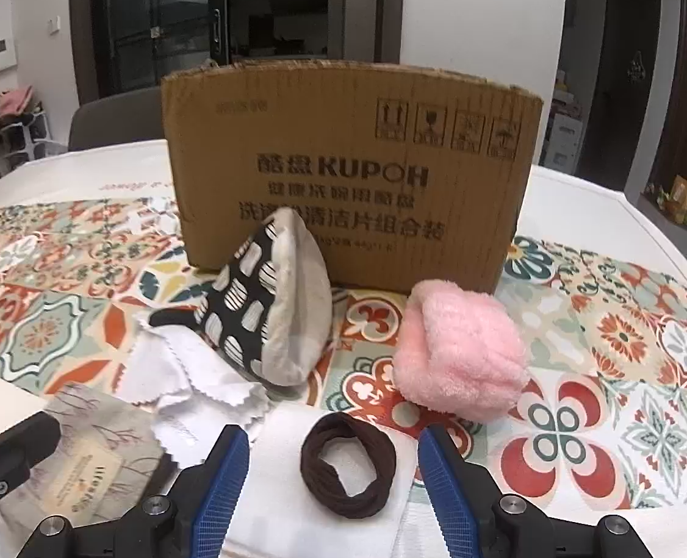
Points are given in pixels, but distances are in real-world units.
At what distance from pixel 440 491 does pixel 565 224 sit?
0.424 meters

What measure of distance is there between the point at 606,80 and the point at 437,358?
3634 millimetres

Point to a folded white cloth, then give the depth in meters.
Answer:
(327, 534), 0.132 meters

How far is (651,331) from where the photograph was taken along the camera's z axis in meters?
0.253

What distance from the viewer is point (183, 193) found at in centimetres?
24.1

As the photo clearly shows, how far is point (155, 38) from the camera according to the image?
4.409 ft

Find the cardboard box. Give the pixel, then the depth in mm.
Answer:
[356,169], 217 mm

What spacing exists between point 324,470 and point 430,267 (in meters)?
0.154

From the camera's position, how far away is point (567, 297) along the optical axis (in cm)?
28.2

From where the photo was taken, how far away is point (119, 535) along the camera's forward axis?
5.4cm

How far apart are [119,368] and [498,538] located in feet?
0.741

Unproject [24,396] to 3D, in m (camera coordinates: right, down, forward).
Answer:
(-0.215, 0.069, 0.175)

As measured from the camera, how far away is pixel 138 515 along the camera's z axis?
0.062 meters

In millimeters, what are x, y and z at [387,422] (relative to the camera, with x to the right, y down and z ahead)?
(23, 74, 183)

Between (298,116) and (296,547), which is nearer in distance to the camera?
(296,547)

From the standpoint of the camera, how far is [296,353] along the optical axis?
0.631 ft

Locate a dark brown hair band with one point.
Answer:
(347, 474)

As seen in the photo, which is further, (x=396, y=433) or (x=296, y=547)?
(x=396, y=433)

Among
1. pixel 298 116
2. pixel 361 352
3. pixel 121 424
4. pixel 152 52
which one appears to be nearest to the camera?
pixel 121 424

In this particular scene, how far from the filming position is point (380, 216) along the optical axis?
0.233 meters
